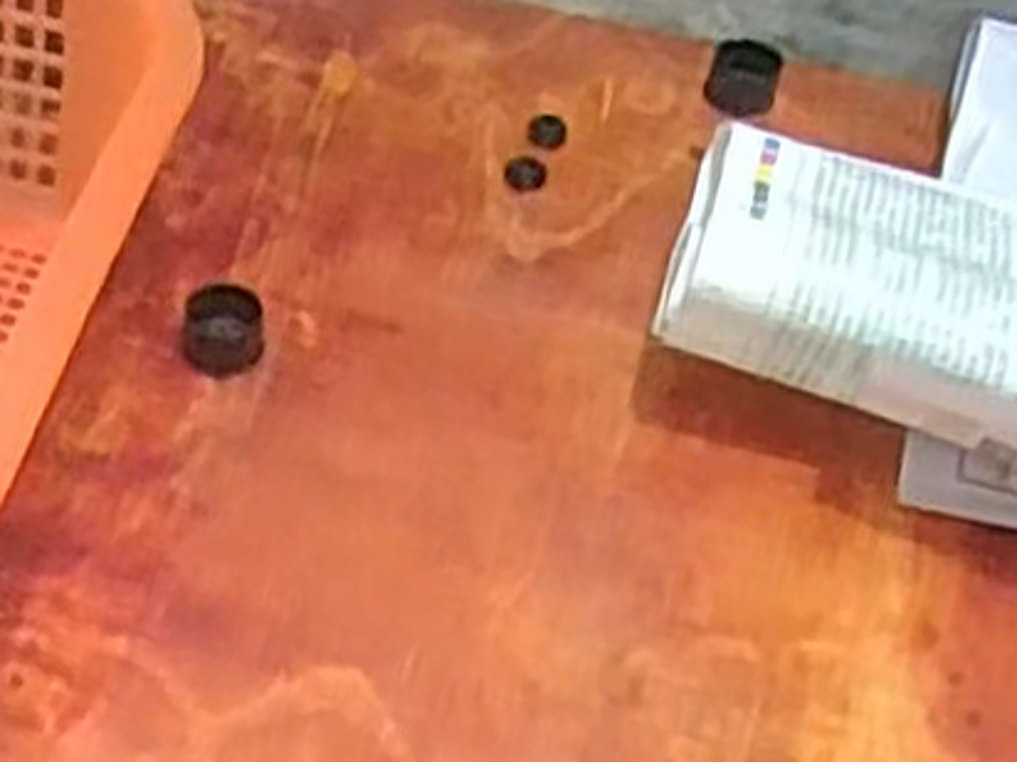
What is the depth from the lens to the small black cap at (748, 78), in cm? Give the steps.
Edge pixels: (704, 78), (781, 78)
Real span parallel to the image plane ≈ 2.8 cm
Span in the image = 781 - 704 = 77 px
Focal length ≈ 1720 px
Depth = focal length * real span / span in the image = 1720 * 2.8 / 77 = 62.5 cm
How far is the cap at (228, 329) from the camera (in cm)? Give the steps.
Edge pixels: (223, 281), (223, 378)
Real span parallel to the image plane ≈ 3.1 cm
Span in the image = 378 - 281 = 97 px
Depth = focal length * real span / span in the image = 1720 * 3.1 / 97 = 55.0 cm
